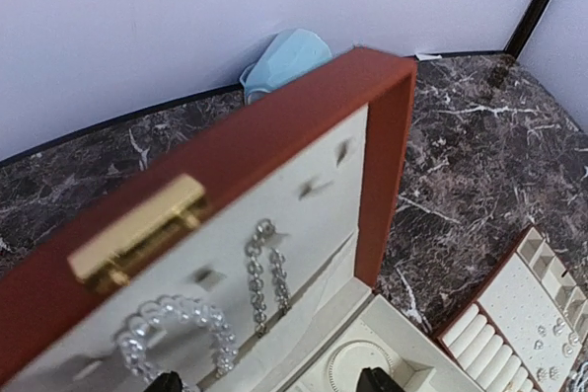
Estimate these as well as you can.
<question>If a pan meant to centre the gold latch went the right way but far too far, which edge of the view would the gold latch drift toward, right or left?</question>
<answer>right</answer>
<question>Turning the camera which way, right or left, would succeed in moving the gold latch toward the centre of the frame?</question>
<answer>left</answer>
